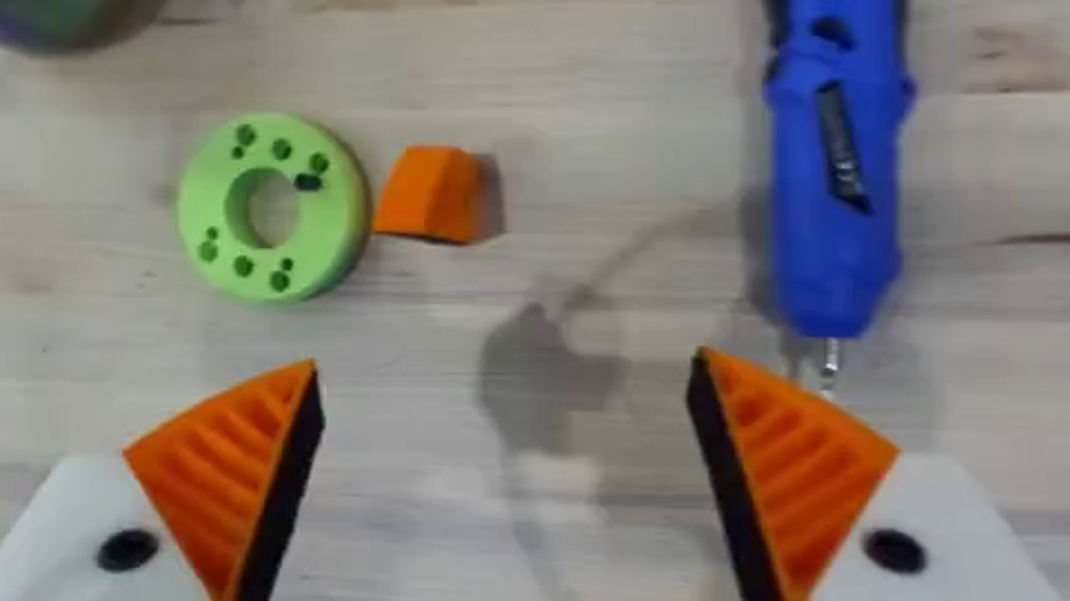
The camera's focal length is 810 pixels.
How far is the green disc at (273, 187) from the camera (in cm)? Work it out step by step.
Physical size ≈ 8.5 cm
Endpoints: (273, 114), (273, 300)
Size in the image = 300 - 114 = 186 px
Depth = focal length * physical size / size in the image = 810 * 8.5 / 186 = 37.0 cm
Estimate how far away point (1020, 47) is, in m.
0.325
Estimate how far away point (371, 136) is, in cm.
38.1
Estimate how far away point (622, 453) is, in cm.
36.6
